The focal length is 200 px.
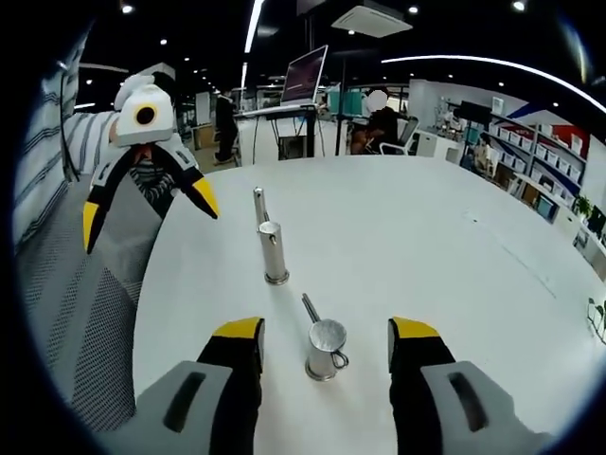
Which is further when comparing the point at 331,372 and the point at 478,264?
the point at 478,264

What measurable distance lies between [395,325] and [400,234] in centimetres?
22.6

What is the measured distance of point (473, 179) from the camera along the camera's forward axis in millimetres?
662

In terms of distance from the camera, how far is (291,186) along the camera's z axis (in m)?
0.431

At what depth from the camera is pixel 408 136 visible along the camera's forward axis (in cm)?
198.0

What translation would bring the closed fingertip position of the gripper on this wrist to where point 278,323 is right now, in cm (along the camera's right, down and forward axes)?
(-3.8, 2.3, 4.5)

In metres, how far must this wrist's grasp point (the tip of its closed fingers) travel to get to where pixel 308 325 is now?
0.052

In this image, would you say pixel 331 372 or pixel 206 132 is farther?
pixel 206 132

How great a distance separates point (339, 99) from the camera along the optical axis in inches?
65.00

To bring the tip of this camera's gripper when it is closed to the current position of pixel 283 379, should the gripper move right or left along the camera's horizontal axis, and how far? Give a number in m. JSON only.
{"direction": "left", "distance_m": 0.029}

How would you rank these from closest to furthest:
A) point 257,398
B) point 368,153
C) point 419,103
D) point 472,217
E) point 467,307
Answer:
1. point 257,398
2. point 467,307
3. point 472,217
4. point 368,153
5. point 419,103

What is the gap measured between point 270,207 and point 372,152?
2.128 meters

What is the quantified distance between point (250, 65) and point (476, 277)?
5941 mm

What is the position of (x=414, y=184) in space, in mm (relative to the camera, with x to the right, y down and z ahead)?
(272, -131, 494)

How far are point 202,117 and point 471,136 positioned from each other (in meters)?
6.260

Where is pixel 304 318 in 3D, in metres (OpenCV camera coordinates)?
(-0.010, 0.082, 0.177)

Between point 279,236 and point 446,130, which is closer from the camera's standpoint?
point 279,236

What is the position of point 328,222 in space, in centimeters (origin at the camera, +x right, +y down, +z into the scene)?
(2.1, -1.5, 31.6)

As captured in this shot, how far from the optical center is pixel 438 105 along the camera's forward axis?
12.962ft

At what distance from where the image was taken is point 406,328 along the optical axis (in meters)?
0.087

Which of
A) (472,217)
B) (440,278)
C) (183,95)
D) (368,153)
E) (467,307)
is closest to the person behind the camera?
(467,307)

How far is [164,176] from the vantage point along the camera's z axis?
0.689 meters

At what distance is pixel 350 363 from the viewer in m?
0.140

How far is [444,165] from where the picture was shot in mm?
783

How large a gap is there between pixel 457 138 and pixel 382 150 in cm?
280.2

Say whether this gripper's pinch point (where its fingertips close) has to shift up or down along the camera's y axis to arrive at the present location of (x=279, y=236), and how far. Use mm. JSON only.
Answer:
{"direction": "up", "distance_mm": 58}

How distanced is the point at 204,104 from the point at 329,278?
580.3cm
